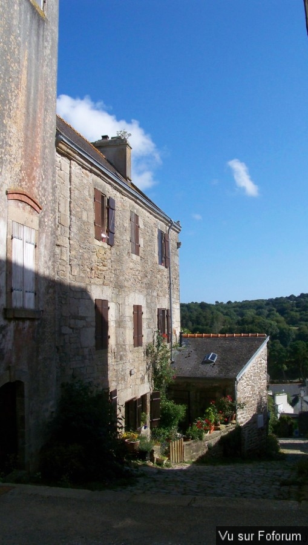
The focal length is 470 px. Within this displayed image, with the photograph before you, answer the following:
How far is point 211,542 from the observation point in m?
4.11

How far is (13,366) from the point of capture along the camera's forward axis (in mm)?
6930

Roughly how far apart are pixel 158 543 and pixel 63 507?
1.56 meters

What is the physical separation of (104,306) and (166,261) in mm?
5147

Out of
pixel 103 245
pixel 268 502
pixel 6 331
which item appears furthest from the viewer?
pixel 103 245

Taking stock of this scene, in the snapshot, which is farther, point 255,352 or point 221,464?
point 255,352

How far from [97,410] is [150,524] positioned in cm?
388

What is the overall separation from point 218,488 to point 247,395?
6.94m

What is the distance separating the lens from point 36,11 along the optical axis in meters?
8.22

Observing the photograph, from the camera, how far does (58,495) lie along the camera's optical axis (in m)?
5.66

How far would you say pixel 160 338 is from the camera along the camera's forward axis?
45.9 feet

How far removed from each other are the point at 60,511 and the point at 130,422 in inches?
277

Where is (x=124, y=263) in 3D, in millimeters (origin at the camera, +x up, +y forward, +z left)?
(223, 11945, 739)

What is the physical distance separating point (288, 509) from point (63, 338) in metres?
5.06

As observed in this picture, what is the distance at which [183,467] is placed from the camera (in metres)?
10.8

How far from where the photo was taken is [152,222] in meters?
14.3

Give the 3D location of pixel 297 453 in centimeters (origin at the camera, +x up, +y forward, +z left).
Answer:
(-728, 1894, -578)

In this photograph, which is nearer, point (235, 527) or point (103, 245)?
point (235, 527)

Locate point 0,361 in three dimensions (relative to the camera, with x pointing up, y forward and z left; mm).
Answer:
(-1251, 6625, 2160)

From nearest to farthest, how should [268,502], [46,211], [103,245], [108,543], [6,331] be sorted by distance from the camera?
[108,543]
[268,502]
[6,331]
[46,211]
[103,245]

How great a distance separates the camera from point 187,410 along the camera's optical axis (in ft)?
46.5

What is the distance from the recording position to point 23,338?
7230 millimetres

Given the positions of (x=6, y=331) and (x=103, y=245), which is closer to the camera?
(x=6, y=331)
